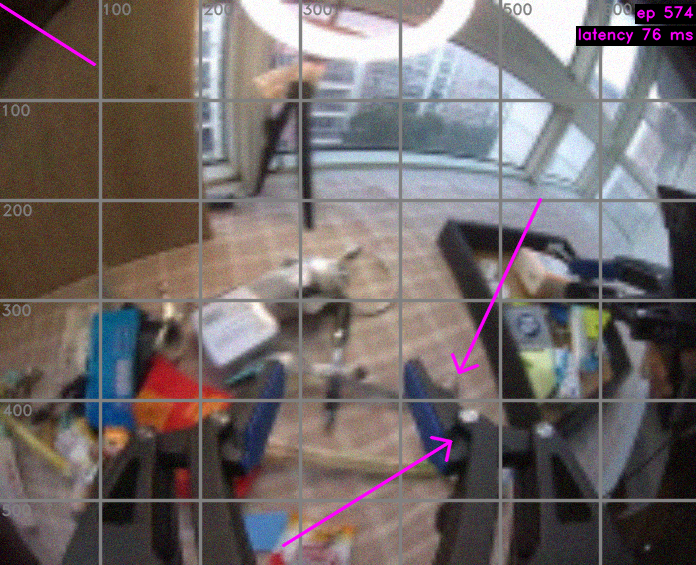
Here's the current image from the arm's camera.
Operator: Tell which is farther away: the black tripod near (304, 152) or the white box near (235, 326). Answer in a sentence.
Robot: Of the black tripod near (304, 152) and the white box near (235, 326), the more distant from the viewpoint is the black tripod.
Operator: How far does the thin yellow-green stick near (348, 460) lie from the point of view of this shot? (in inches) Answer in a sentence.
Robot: From where the picture was taken, the thin yellow-green stick near (348, 460) is about 7.4 in away.
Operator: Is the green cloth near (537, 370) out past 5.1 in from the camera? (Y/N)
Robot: Y.
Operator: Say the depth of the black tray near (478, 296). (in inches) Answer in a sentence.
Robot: In camera coordinates, the black tray near (478, 296) has a depth of 11.6 in.
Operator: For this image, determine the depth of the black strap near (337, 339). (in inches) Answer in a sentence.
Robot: Seen from the camera, the black strap near (337, 339) lies at a depth of 10.2 in.
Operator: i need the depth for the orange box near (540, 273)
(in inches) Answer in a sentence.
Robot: From the viewpoint of this photo, the orange box near (540, 273) is 12.3 in away.
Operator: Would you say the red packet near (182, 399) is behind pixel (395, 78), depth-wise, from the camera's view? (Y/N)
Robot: N.
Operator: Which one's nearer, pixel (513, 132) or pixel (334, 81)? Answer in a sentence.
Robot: Looking at pixel (513, 132) and pixel (334, 81), what sits nearer the lens is pixel (334, 81).
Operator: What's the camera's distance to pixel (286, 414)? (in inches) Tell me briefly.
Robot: Looking through the camera, pixel (286, 414) is about 8.5 in away.
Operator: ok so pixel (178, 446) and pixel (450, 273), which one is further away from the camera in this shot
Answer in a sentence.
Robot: Looking at pixel (178, 446) and pixel (450, 273), the one further back is pixel (450, 273).
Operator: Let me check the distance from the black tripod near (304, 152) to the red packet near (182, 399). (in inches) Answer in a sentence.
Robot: The vector from the black tripod near (304, 152) to the red packet near (182, 399) has a length of 11.4 in.
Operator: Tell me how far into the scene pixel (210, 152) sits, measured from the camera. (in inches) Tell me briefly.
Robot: The range from the camera to pixel (210, 152) is 14.3 in.
